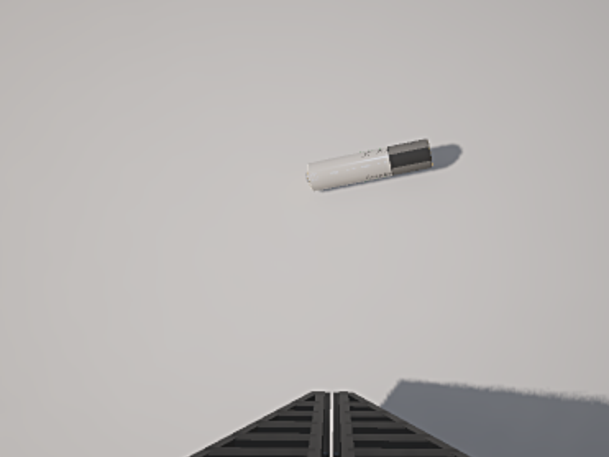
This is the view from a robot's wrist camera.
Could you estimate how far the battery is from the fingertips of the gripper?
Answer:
about 9 centimetres
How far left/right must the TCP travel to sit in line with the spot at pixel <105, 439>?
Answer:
left: 7 centimetres
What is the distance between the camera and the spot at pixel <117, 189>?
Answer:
about 20 centimetres
